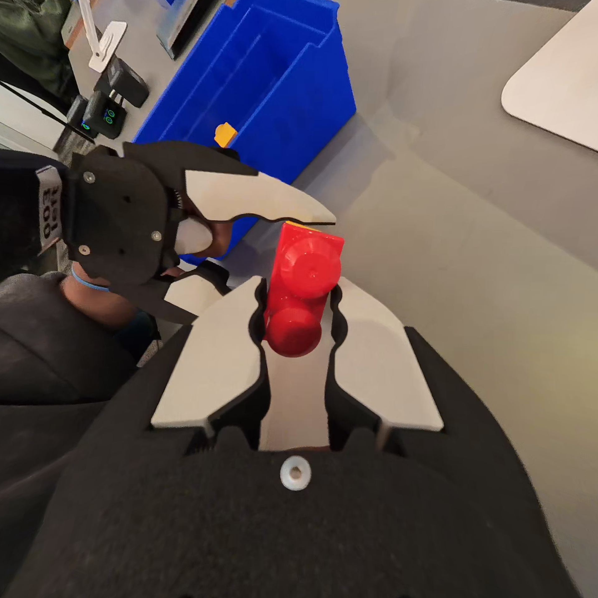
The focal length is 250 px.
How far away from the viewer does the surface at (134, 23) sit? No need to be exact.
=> about 74 cm
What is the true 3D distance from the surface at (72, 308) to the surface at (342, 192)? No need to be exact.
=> about 35 cm
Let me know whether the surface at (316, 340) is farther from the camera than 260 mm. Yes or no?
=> no
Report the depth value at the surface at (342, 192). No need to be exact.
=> about 29 cm
